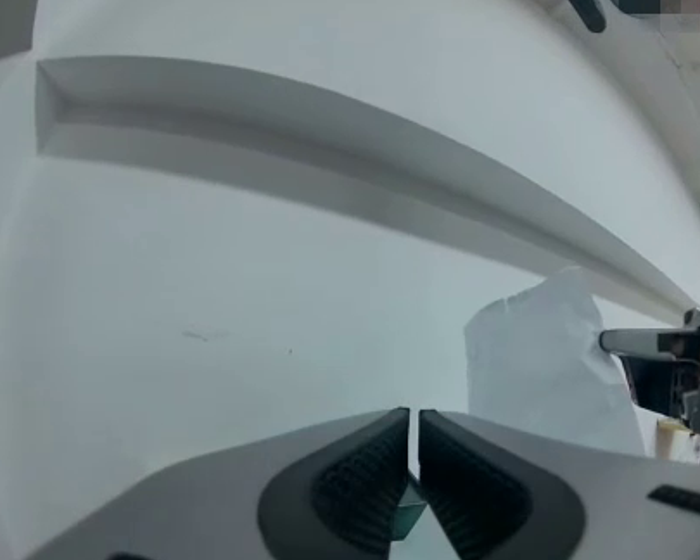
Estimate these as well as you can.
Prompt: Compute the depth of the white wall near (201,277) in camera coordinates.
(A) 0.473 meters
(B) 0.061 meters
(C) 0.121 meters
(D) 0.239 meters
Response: A

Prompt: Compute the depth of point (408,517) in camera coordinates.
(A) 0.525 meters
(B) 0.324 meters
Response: B

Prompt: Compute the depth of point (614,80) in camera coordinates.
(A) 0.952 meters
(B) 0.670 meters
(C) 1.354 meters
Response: A

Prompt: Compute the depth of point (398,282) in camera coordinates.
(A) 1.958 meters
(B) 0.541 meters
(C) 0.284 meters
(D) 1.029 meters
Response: B

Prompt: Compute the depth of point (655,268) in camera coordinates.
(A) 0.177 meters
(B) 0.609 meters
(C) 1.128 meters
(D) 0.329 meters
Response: B

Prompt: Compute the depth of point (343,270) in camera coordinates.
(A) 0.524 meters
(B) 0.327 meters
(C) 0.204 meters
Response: A

